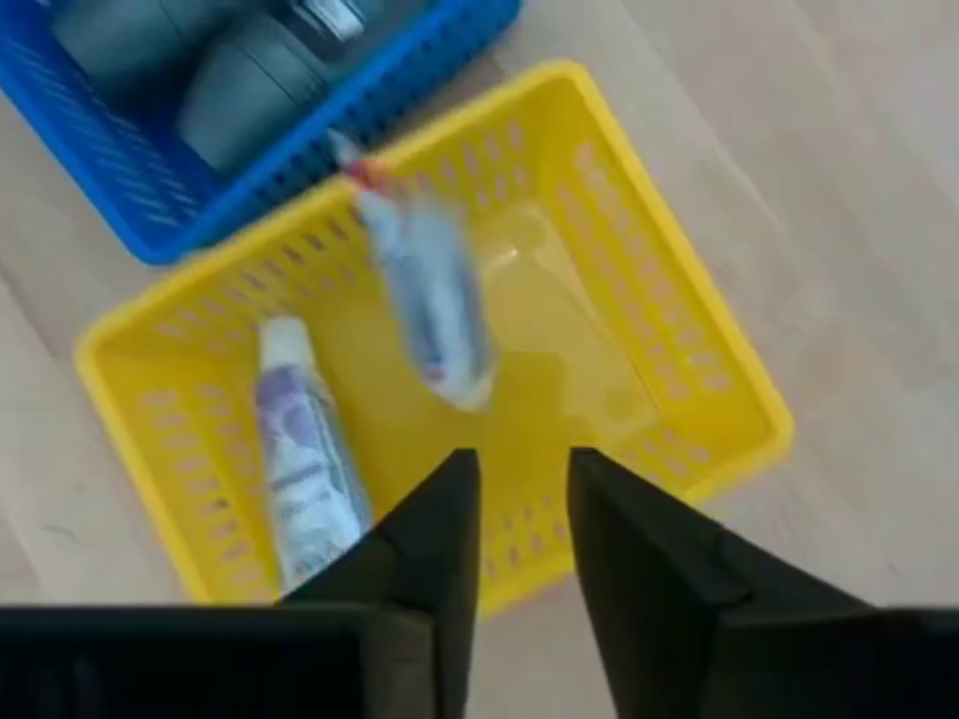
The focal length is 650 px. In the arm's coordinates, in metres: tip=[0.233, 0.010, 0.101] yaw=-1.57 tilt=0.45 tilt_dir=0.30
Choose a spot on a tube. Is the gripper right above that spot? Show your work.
Tube: at (302, 466)
Going straight down, the gripper lands at: (536, 443)
Gap right in the picture ~ -0.066 m
Gap up in the picture ~ -0.006 m
Picture right, in the arm's axes = (cos(yaw), sin(yaw)) = (cos(-1.57), sin(-1.57)) = (0.001, -1.000)
Picture up, in the arm's axes = (-sin(yaw), cos(yaw)) = (1.000, 0.001)
Move = gap right * picture right + gap up * picture up = -0.066 * (0.001, -1.000) + (-0.006) * (1.000, 0.001) = (-0.006, 0.066) m
Goal = tip + move = (0.233, 0.010) + (-0.006, 0.066) = (0.227, 0.076) m
Length of the move = sqrt((-0.006)**2 + 0.066**2) = 0.066 m
Lined up (within 0.02 m)? 0.066 >= 0.02, so no
